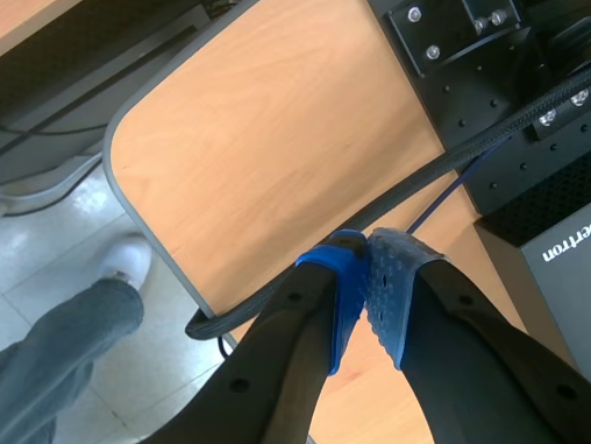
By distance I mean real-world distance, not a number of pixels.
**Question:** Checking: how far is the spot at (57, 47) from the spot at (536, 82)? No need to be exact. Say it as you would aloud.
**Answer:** forty-four centimetres

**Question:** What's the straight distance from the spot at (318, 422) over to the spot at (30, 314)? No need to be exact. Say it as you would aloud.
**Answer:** ninety-two centimetres

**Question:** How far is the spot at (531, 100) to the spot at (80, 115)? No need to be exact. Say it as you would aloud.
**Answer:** fifty-four centimetres

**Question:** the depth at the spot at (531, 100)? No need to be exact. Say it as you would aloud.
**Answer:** thirty-one centimetres

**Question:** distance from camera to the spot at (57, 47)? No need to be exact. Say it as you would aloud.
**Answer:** forty-seven centimetres

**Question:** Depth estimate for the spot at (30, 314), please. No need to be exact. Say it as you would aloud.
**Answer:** one hundred nine centimetres

